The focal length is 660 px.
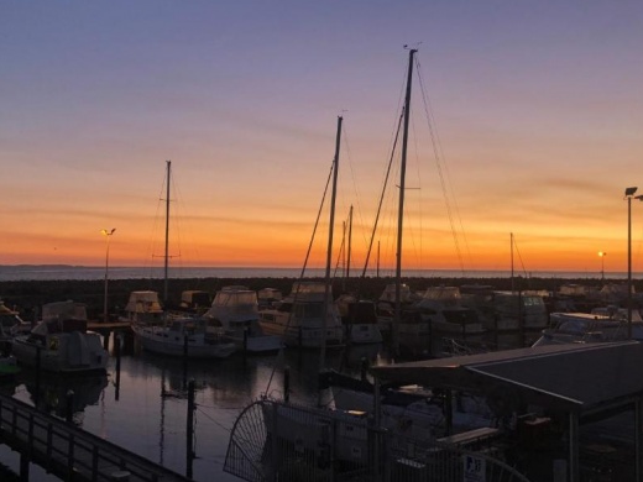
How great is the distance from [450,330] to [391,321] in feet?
16.6

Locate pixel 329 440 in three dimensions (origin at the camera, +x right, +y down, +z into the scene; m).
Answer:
(0.16, 4.01, 13.24)

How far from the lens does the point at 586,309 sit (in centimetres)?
7187

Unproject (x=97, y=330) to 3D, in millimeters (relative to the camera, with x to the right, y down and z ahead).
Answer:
(-17111, 6847, 50573)

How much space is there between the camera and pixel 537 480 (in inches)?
494

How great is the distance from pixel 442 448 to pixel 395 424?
8184mm

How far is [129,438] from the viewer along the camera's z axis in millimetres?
22901

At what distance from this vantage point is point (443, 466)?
1020 cm

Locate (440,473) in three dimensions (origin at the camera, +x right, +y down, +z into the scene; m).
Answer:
(1.87, 3.65, 10.30)

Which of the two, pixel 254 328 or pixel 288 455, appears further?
pixel 254 328

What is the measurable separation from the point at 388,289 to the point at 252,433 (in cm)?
5357

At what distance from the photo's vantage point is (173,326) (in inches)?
1628

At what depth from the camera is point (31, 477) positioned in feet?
63.2

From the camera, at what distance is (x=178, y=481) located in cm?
1401

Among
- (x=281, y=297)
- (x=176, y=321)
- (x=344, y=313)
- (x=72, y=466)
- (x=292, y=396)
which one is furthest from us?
(x=281, y=297)

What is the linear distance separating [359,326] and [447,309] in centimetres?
1213

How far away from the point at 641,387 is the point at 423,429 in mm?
7854

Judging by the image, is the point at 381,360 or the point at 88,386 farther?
the point at 381,360

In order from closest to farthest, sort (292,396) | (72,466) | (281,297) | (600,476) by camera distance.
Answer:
(600,476), (72,466), (292,396), (281,297)

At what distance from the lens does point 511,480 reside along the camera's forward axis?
1181 cm

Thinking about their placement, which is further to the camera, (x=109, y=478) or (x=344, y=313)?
(x=344, y=313)

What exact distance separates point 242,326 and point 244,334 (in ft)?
10.7
